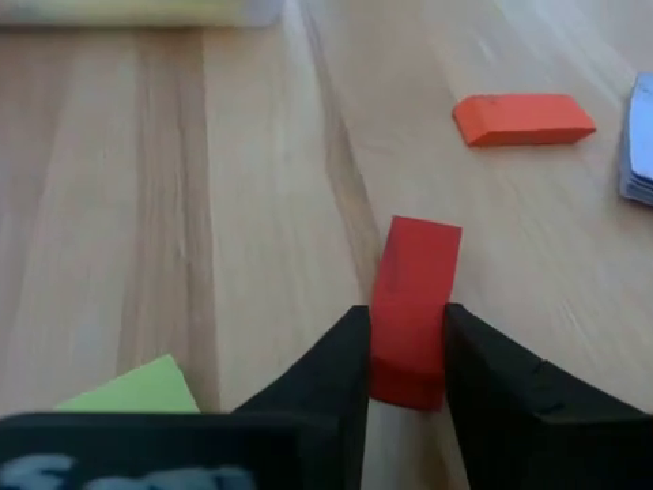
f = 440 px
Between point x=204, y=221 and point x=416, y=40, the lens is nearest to point x=204, y=221.
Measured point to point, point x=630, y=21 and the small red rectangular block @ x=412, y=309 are 21 centimeters apart.
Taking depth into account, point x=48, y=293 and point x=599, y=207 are 16 centimeters apart.
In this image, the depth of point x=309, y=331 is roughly 11 centimeters.
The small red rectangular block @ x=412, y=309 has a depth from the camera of 11 centimeters.
